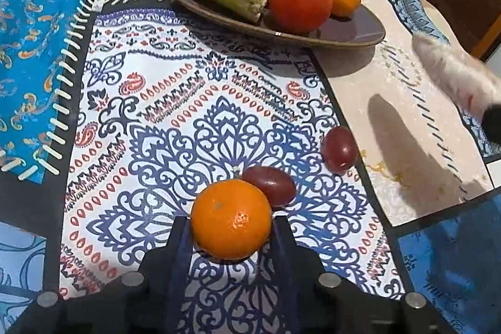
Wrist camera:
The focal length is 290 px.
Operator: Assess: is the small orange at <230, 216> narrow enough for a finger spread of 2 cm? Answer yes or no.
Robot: No
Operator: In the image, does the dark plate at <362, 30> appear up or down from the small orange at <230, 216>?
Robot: Up
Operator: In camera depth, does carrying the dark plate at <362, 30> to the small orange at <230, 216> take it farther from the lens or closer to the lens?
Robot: Closer
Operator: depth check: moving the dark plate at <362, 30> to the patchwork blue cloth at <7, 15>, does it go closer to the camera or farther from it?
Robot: Closer
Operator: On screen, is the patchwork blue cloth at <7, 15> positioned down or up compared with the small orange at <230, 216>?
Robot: Up
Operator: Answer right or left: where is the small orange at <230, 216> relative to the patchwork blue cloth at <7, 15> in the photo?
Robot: Right
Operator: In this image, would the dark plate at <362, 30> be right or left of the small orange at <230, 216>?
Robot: Right
